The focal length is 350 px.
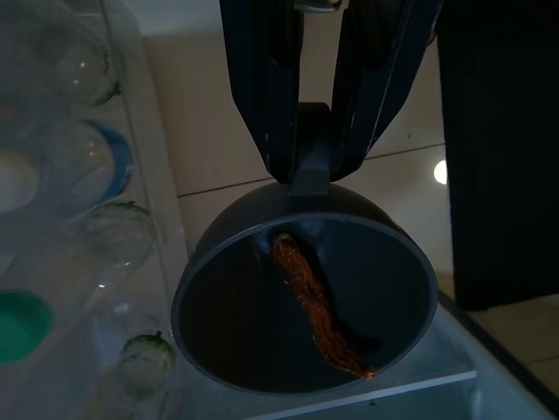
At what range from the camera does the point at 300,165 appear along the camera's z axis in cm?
9.3

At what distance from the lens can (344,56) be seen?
7.7 cm

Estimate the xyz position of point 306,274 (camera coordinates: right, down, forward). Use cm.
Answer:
(1.3, 2.8, 16.7)

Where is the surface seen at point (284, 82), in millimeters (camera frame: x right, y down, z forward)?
(1, -26, 68)

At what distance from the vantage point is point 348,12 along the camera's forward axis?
72mm

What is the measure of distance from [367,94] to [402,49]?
0.034 ft

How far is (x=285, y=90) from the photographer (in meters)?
0.07

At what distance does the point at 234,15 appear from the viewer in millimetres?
62

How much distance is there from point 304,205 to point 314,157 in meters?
0.01

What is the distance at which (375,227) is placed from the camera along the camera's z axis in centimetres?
9.9

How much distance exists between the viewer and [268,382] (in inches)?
6.41

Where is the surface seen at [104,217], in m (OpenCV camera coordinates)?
(-0.120, 0.001, 0.236)

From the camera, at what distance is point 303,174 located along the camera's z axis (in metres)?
0.10

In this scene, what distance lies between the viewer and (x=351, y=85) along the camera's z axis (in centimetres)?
7.3
